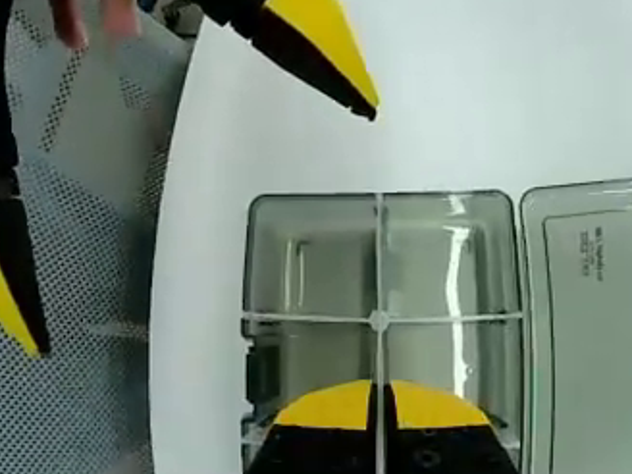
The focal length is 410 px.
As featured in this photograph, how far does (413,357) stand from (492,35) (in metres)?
0.212

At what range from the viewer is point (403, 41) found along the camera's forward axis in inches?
9.53

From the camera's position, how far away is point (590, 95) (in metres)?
0.208

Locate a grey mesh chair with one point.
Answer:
(8, 465)

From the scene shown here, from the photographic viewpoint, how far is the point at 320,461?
7.1cm

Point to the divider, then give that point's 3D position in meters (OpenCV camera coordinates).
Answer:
(380,282), at (0.033, 0.023, 0.204)

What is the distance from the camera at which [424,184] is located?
0.217 meters

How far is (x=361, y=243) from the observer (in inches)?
8.44

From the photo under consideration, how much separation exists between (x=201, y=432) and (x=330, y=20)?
0.709 feet

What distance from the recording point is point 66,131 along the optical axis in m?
0.216

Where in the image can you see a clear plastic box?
[297,282]

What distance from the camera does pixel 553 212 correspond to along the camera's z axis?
158 mm

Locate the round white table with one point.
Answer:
(586,2)

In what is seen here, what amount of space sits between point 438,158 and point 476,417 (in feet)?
0.538

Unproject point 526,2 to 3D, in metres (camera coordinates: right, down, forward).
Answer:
(0.152, -0.172, 0.233)

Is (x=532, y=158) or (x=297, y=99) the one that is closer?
(x=532, y=158)

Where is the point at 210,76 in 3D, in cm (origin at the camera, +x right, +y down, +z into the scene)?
(-7.6, -11.1, 26.4)

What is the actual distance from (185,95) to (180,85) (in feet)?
0.077

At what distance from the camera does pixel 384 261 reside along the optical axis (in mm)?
208

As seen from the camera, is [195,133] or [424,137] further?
[195,133]

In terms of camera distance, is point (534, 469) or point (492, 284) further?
point (492, 284)
